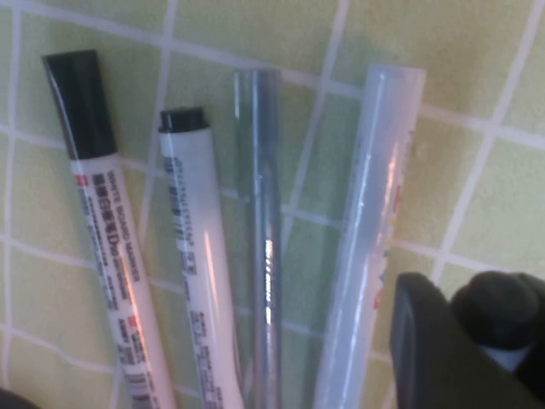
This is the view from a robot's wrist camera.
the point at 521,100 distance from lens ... 5.6 inches
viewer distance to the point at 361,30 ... 5.7 inches
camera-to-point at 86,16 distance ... 6.3 inches
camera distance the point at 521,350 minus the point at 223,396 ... -3.1 inches
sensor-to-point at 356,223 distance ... 5.9 inches
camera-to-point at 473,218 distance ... 6.1 inches
